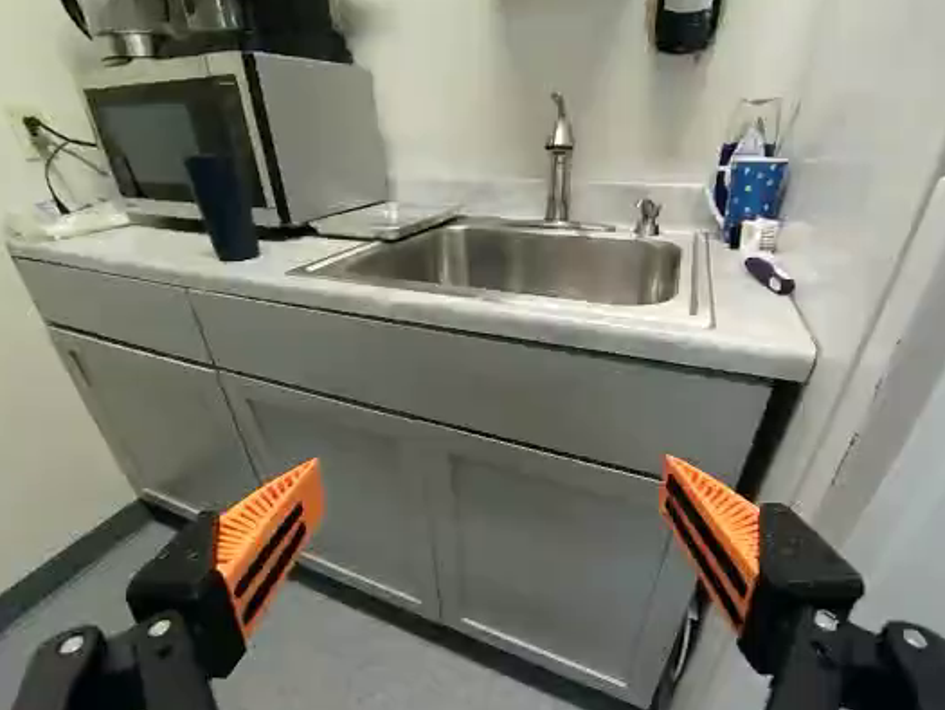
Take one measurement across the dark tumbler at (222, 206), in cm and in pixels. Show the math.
Actual size ≈ 7.0 cm
Edge pixels: (203, 214), (245, 198)
Size in the image = √((245 − 203)² + (214 − 198)²) = 45 px
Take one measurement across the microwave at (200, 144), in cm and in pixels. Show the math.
Actual size ≈ 58.5 cm
Edge pixels: (104, 154), (376, 127)
Size in the image = √((376 − 104)² + (154 − 127)²) = 273 px
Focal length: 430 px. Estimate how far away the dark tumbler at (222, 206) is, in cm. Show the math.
Distance = focal length × actual size ÷ size in the image = 430 × 7.0 ÷ 45 = 66.9 cm
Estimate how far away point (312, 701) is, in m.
0.824
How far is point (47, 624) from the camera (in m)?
0.948
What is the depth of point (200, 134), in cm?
79.4
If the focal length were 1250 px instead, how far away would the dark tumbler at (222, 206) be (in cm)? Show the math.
Distance = focal length × actual size ÷ size in the image = 1250 × 7.0 ÷ 45 = 194.4 cm
